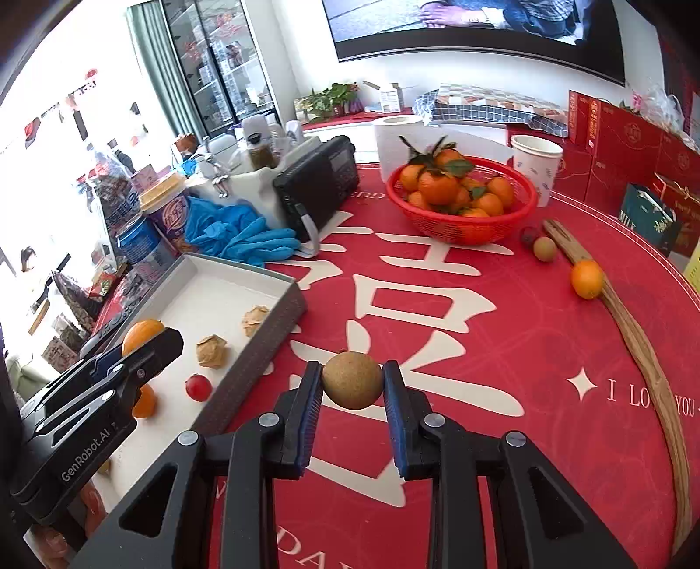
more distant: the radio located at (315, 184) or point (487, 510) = radio located at (315, 184)
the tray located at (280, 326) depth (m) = 0.215
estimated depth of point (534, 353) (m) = 0.168
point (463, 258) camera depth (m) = 0.250
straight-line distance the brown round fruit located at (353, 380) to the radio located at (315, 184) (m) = 0.259
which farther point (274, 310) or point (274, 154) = point (274, 154)
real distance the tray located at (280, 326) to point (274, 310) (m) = 0.017
